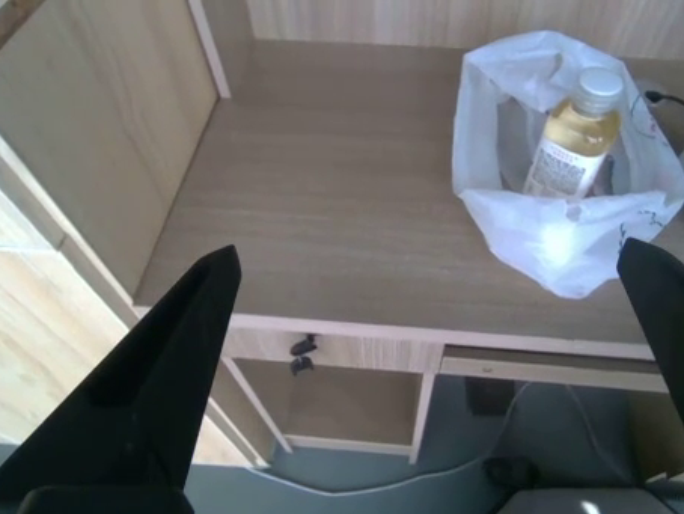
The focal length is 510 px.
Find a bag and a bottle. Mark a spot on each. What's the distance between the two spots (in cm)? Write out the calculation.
Bag: pixel (556, 238), depth: about 43.7 cm
Bottle: pixel (580, 133), depth: about 44.3 cm
Gap in the image plane: about 9.7 cm
Depth gap = 44.3 - 43.7 = 0.6 cm
Total distance = sqrt(gap in the image plane^2 + depth gap^2) = sqrt(9.7^2 + 0.6^2) = 9.7 cm
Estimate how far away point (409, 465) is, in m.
1.113
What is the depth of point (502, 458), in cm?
111.4
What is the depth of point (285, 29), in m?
0.745
